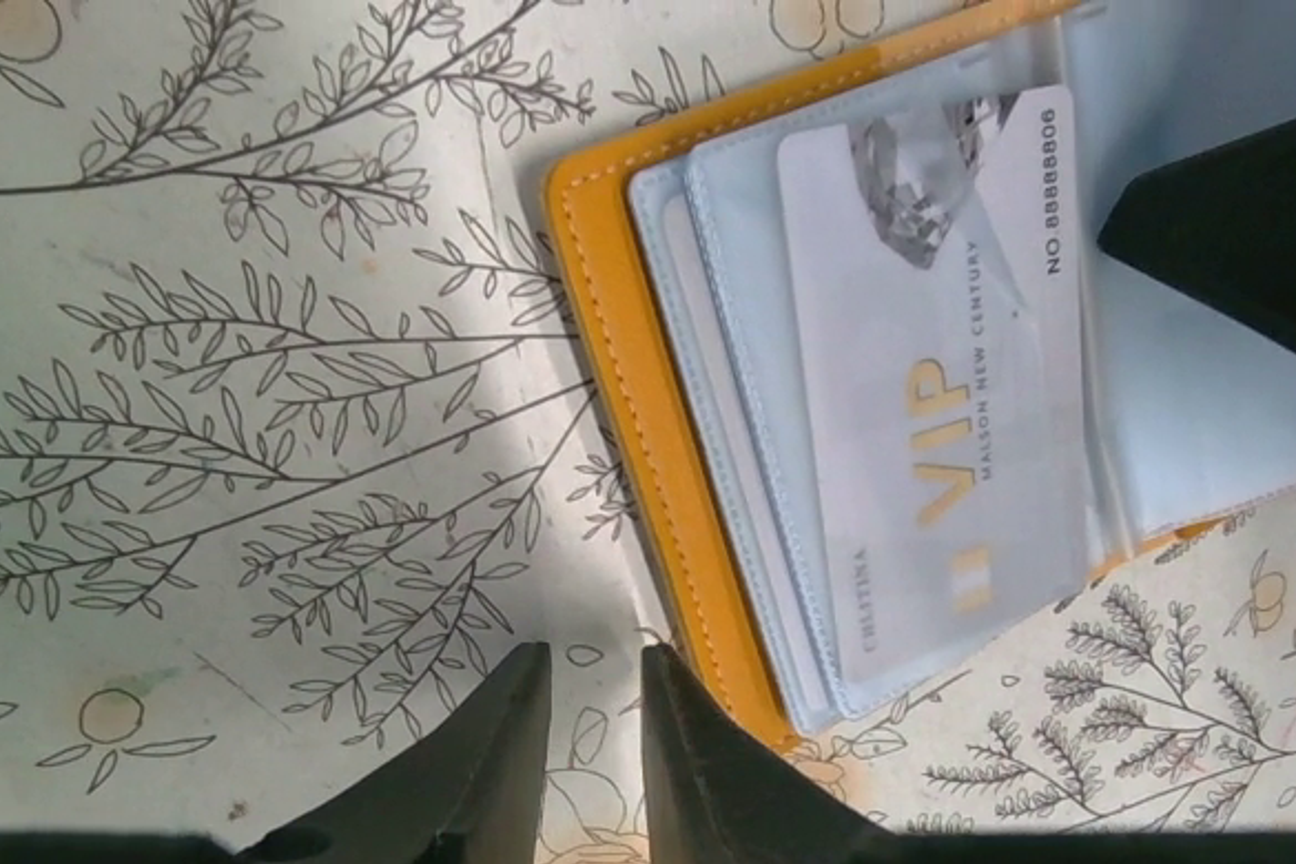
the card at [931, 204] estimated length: 9.1 cm
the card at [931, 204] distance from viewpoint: 14.2 cm
